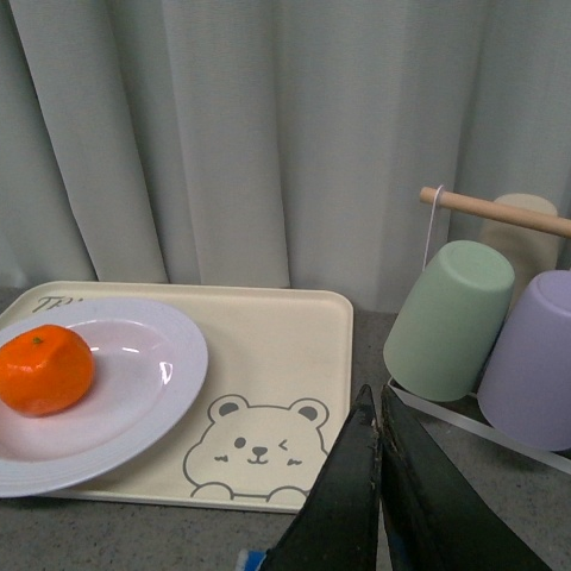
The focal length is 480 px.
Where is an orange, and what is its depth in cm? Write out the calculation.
Pixel: (43, 369)
Opposite edges: (24, 333), (62, 410)
Size in the image = √((62 - 24)² + (410 - 333)²) = 86 px
True size ≈ 7.3 cm
Distance from the camera = focal length × true size / size in the image = 480 × 7.3 / 86 = 40.7 cm
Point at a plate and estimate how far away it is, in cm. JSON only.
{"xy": [4, 452], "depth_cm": 35.6}
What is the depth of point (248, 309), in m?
0.551
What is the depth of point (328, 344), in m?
0.499
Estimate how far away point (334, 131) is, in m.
0.447
